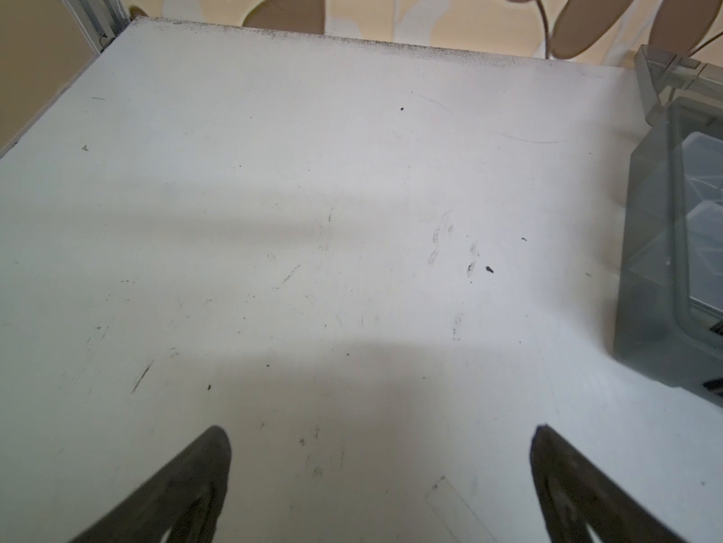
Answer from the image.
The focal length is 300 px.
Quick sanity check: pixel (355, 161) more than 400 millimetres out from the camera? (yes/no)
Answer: No.
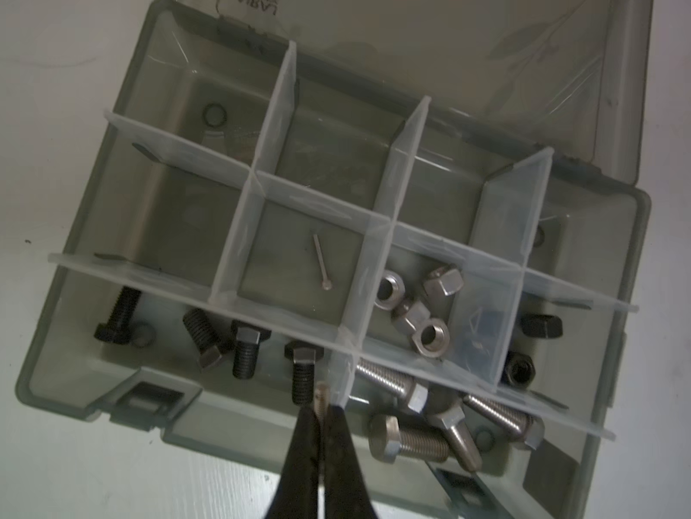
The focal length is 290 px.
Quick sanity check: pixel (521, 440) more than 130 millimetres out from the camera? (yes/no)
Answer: Yes.
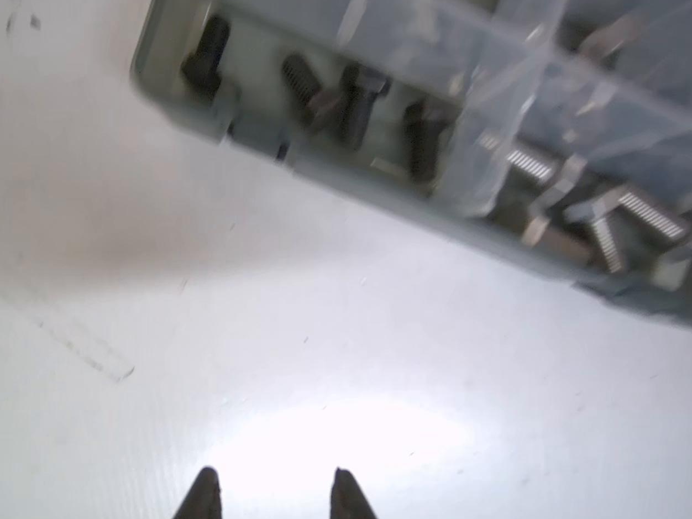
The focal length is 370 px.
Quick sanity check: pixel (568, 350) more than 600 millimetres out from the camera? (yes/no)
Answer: No.
